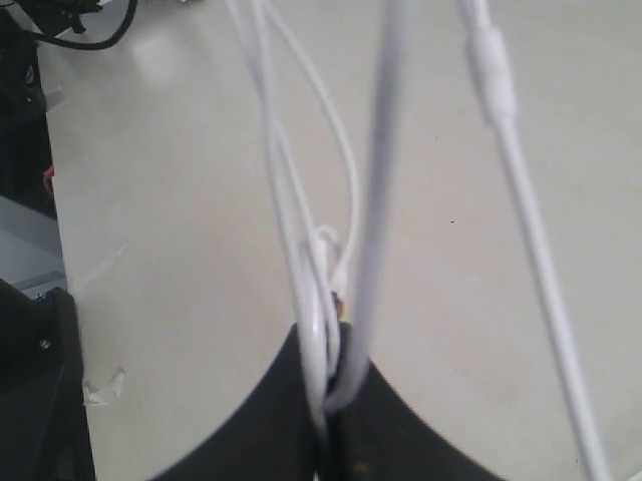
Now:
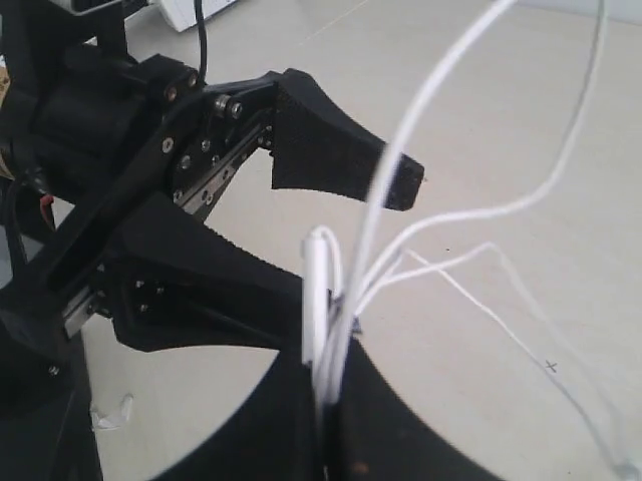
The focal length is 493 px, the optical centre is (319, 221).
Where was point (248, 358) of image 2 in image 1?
[240, 333]
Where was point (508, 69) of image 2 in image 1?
[524, 26]
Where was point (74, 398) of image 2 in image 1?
[64, 372]
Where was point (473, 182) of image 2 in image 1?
[482, 148]
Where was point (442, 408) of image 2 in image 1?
[440, 388]
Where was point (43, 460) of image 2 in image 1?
[32, 435]
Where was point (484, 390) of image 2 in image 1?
[485, 369]
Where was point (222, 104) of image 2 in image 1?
moved
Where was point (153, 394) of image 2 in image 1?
[145, 369]
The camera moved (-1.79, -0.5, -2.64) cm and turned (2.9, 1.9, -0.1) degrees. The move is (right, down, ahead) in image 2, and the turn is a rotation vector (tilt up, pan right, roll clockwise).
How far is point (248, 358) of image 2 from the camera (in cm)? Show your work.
In image 1: (240, 333)
Lens distortion: small
Corrected for the turn = (240, 333) rotated by (-2.9, -1.9, 0.1) degrees = (222, 360)
Parallax in x = 222 - 248 = -26 px
Pixels from centre = 222 - 319 = -97 px
Depth = (focal length · move right - pixels from centre · move ahead) / parallax = (493 · (-1.79) - (-97) · (-2.64)) / (-26) = (-882.47 - 256.08) / (-26) = -1138.55 / (-26) = 43.8 cm
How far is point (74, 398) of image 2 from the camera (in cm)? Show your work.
In image 1: (64, 372)
Lens distortion: small
Corrected for the turn = (64, 372) rotated by (-2.9, -1.9, 0.1) degrees = (38, 402)
Parallax in x = 38 - 74 = -36 px
Pixels from centre = 38 - 319 = -281 px
Depth = (focal length · move right - pixels from centre · move ahead) / parallax = (493 · (-1.79) - (-281) · (-2.64)) / (-36) = (-882.47 - 741.84) / (-36) = -1624.31 / (-36) = 45.1 cm
